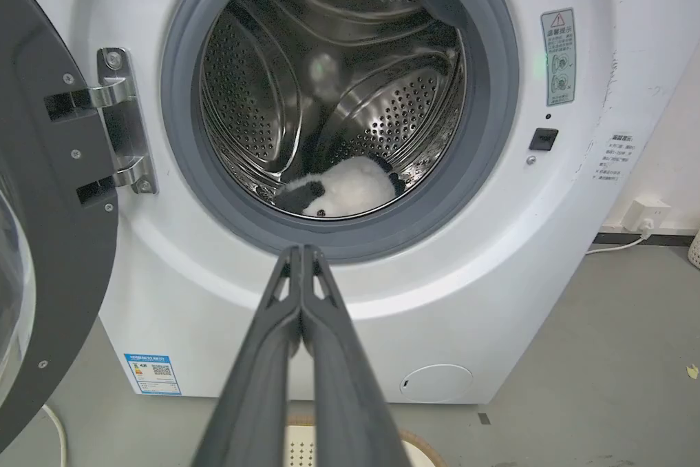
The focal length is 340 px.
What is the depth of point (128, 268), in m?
0.429
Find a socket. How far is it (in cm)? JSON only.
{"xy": [647, 208], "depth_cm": 98.5}
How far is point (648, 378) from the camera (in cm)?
67.9
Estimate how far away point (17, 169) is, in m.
0.253
